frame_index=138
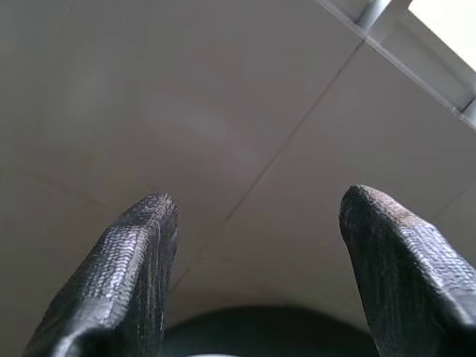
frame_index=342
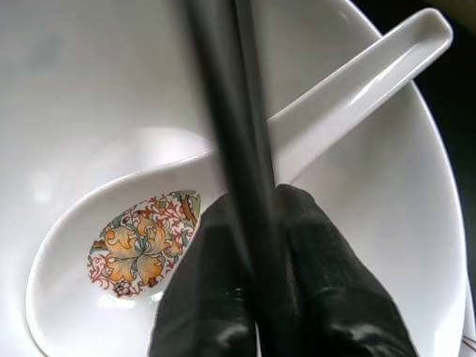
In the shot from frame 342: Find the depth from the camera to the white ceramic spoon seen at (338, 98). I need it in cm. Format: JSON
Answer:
{"estimate_cm": 11.1}
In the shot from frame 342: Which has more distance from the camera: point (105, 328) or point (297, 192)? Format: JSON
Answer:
{"estimate": "point (105, 328)"}
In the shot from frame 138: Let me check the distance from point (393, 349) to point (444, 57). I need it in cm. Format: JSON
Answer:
{"estimate_cm": 43.2}
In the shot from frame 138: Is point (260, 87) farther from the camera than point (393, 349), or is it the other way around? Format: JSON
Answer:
{"estimate": "point (260, 87)"}
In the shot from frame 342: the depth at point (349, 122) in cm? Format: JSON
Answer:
{"estimate_cm": 11.1}
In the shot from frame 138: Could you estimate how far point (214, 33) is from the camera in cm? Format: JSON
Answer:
{"estimate_cm": 29.4}
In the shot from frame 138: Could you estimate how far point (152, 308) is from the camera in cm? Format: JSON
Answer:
{"estimate_cm": 7.3}
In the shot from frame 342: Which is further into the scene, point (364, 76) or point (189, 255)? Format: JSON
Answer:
{"estimate": "point (364, 76)"}
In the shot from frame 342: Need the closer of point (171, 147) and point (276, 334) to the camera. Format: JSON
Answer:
{"estimate": "point (276, 334)"}
